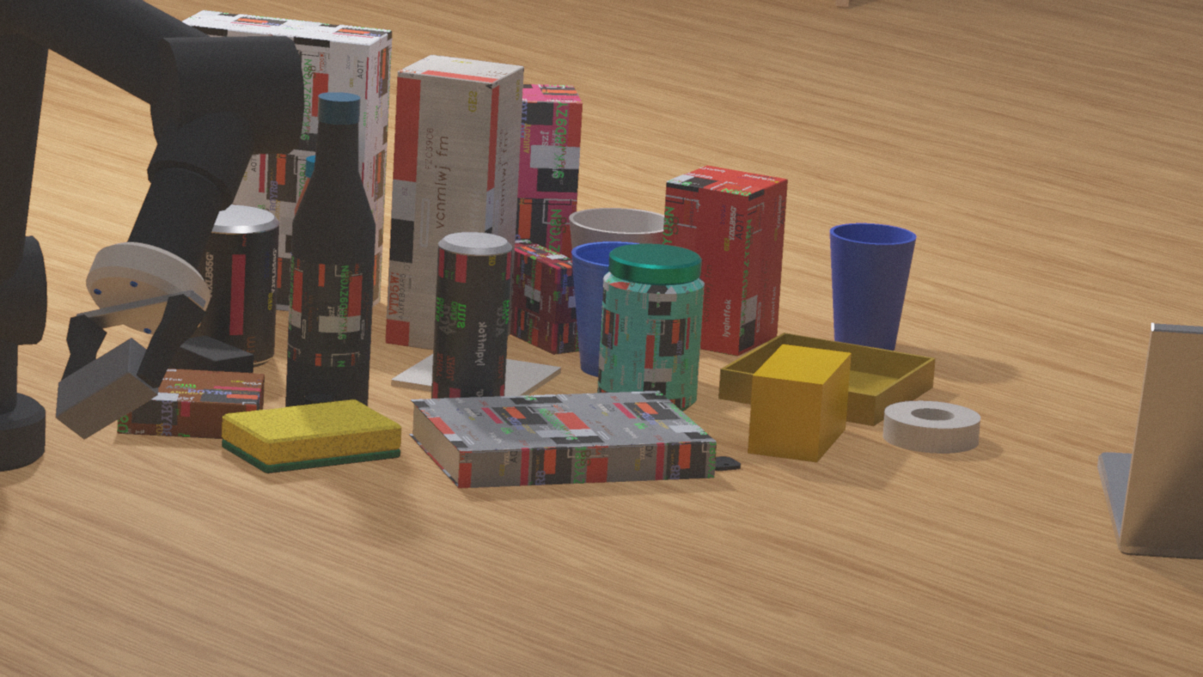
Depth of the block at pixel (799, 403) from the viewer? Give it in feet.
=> 10.4
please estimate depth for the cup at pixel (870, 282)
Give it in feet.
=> 11.3
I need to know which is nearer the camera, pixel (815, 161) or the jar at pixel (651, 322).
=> jar at pixel (651, 322)
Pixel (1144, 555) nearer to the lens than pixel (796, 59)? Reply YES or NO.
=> YES
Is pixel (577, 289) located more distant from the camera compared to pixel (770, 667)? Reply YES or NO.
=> YES
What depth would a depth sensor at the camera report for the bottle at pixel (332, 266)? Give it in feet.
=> 10.4
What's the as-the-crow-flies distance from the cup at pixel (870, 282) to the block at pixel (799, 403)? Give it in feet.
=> 1.0
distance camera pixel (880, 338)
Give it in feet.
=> 11.4
